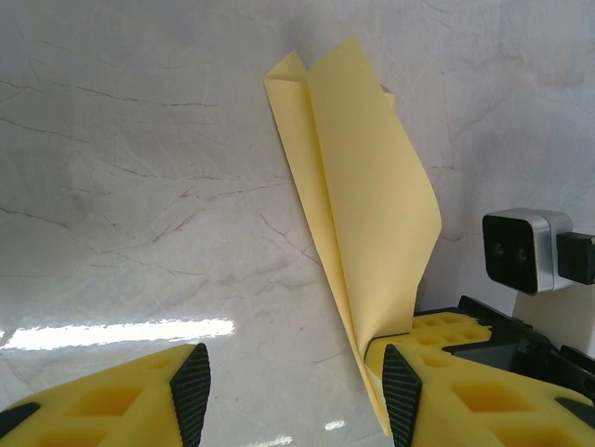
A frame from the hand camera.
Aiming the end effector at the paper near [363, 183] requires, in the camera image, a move up.
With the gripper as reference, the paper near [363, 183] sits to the right.
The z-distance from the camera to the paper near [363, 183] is 159 millimeters.
